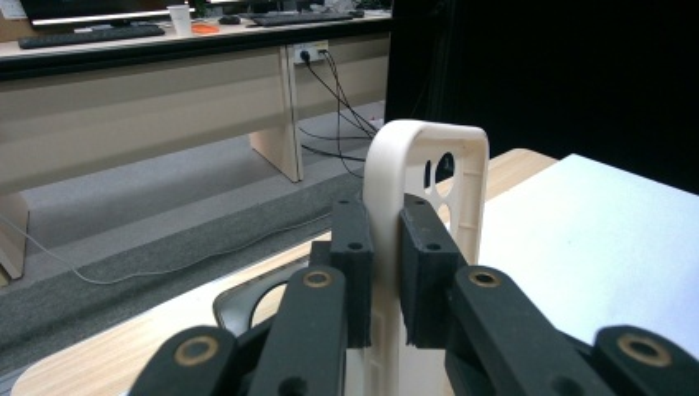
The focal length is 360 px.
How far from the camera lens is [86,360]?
33.6cm

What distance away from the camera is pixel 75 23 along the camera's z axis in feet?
4.634

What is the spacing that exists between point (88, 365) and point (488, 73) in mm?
1375

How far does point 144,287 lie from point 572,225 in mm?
1365

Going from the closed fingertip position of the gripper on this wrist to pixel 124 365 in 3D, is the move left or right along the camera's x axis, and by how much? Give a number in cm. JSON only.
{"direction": "left", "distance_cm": 21.9}

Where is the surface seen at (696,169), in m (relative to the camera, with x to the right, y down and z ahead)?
(0.885, -0.075, 0.906)

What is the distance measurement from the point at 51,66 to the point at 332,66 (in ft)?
3.499

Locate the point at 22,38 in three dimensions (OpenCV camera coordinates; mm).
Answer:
(-1182, -577, 1288)

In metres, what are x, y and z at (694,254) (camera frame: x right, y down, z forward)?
(0.396, 0.065, 0.407)

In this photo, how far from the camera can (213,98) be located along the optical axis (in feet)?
4.769

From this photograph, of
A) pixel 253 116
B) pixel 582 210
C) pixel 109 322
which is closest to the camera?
pixel 582 210

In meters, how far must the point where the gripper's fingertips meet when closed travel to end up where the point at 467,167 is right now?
0.078

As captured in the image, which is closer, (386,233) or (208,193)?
(386,233)

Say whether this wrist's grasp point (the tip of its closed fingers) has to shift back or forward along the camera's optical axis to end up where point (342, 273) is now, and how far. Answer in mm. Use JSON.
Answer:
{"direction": "back", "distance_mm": 40}

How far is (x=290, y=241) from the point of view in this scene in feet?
4.891

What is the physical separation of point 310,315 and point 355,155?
2.059 meters

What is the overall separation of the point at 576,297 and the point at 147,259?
148.1cm

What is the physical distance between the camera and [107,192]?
185.3cm

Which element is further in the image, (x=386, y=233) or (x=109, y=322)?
(x=109, y=322)

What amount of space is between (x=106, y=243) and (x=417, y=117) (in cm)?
144.6

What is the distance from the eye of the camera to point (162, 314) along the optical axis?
1.248 feet

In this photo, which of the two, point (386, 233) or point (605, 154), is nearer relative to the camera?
point (386, 233)

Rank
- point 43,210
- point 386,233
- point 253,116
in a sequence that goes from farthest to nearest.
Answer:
1. point 43,210
2. point 253,116
3. point 386,233

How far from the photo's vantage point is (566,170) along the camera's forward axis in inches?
22.65

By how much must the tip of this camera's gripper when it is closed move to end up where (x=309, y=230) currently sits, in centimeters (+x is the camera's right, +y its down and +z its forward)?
(-18.2, 12.9, 143.5)

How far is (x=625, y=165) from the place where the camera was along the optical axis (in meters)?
1.030

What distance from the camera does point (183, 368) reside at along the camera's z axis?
52 millimetres
